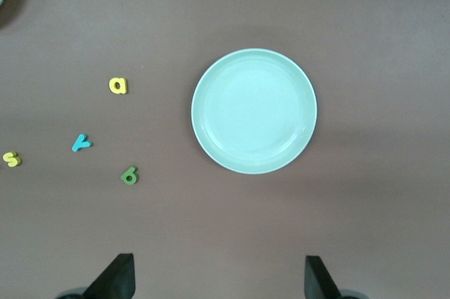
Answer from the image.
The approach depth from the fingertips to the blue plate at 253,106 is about 32.4 centimetres.
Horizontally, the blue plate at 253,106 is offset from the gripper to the right.
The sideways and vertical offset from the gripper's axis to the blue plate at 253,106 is 3.3 centimetres right and 10.5 centimetres up.
